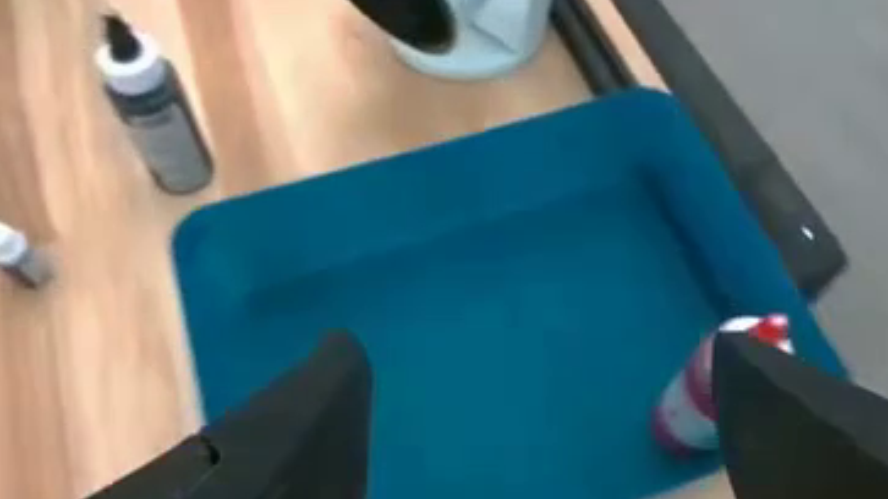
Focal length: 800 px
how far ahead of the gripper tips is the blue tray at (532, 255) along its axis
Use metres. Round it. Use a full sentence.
The remaining forward travel before the fingers are even with the blue tray is 0.30 m.
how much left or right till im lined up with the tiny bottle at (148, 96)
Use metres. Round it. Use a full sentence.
The arm's lateral step to align the jaws with the tiny bottle at (148, 96) is 0.16 m left.
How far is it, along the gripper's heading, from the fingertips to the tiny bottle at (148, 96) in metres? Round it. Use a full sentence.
The gripper's remaining advance to be level with the tiny bottle at (148, 96) is 0.28 m.
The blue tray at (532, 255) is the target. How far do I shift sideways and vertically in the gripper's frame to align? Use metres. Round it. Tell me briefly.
Move 0.02 m right and 0.11 m down.
